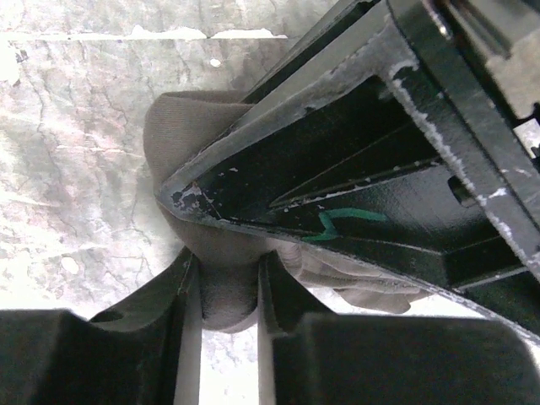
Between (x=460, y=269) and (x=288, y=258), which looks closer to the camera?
(x=460, y=269)

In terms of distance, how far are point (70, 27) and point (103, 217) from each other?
0.066 metres

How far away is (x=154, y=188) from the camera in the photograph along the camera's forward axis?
0.415 feet

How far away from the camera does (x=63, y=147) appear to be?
118mm

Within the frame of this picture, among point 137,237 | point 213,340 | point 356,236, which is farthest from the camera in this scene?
point 213,340

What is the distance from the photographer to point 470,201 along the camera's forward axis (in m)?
0.080

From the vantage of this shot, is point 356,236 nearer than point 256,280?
Yes

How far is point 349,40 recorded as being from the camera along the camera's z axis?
2.62 inches

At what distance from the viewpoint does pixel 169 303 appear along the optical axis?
0.265 feet

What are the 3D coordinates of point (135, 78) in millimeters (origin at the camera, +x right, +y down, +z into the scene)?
(-44, -40, 115)

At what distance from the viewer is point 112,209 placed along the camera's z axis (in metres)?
0.135

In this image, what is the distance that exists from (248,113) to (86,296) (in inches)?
4.36

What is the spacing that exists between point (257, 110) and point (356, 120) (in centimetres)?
2.4

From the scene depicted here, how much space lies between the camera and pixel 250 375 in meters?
0.215

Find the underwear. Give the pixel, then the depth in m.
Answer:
(174, 126), 0.110 m

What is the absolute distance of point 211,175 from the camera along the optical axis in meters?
0.097

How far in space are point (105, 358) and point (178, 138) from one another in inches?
2.97

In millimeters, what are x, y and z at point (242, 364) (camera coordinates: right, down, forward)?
(-16, 93, 208)
